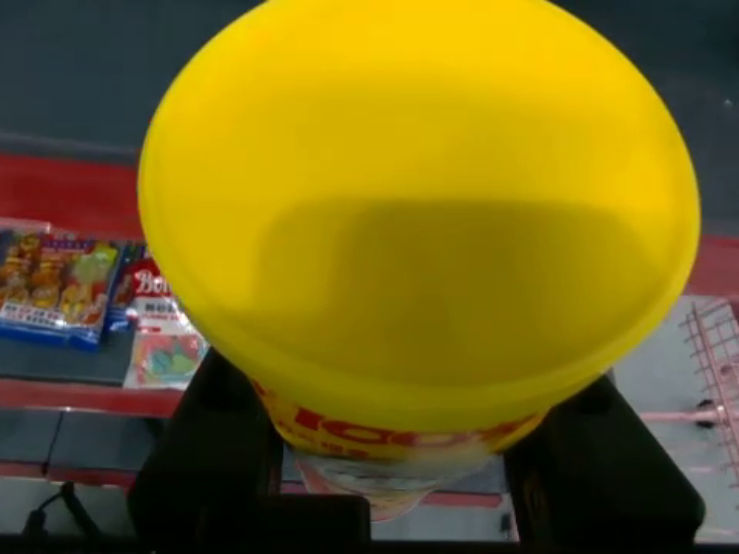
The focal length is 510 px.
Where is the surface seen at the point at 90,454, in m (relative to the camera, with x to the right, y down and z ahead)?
(-0.507, 0.323, 0.888)

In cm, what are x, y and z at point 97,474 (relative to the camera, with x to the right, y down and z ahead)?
(-48.9, 35.6, 88.0)

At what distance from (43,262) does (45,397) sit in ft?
0.541

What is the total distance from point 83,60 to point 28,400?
489 millimetres

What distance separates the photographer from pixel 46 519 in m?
0.897

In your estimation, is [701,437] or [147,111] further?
[701,437]

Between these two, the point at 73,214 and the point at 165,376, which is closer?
the point at 73,214

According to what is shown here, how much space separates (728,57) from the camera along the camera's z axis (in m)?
0.394

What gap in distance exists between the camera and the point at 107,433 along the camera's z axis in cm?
90.7

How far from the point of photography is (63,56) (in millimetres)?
276

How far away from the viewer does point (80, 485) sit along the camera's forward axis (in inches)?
35.37

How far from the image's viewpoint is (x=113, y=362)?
59.0cm

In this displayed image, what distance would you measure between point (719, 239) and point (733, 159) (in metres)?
0.069

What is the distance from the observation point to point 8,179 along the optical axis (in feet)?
0.794

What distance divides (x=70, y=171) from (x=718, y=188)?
0.357m

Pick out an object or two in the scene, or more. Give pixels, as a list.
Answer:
- yellow lid [419,199]

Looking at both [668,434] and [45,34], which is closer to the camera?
[45,34]

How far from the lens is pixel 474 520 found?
3.479 ft
